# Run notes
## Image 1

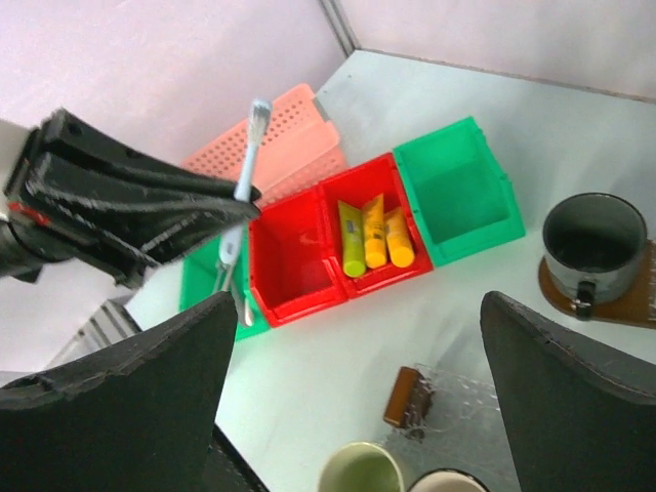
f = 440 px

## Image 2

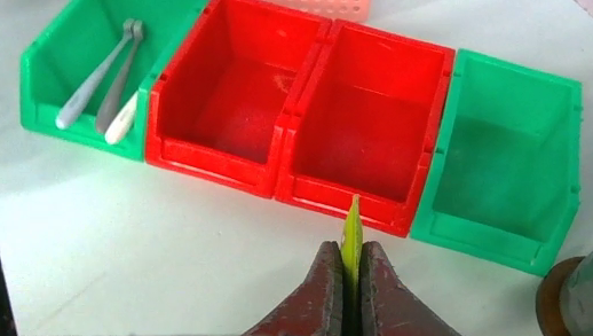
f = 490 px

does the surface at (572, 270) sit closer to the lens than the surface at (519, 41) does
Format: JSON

{"result": true}

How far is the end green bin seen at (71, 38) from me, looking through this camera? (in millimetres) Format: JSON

{"result_mm": 501}

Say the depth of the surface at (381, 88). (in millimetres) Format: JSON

{"result_mm": 521}

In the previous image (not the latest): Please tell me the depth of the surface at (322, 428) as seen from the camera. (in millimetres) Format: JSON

{"result_mm": 544}

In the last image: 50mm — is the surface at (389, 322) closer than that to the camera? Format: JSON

{"result": false}

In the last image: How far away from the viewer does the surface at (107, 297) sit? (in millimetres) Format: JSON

{"result_mm": 415}

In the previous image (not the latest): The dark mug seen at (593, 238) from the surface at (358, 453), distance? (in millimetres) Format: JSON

{"result_mm": 336}

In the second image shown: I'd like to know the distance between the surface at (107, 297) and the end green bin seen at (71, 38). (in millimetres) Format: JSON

{"result_mm": 250}

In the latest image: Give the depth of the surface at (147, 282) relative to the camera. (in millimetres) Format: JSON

{"result_mm": 421}

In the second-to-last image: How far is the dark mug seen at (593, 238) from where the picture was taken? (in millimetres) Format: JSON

{"result_mm": 456}

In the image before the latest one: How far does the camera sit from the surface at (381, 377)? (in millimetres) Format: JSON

{"result_mm": 543}

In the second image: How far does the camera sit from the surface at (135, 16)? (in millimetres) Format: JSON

{"result_mm": 562}

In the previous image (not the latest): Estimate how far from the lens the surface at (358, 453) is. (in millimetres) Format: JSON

{"result_mm": 434}

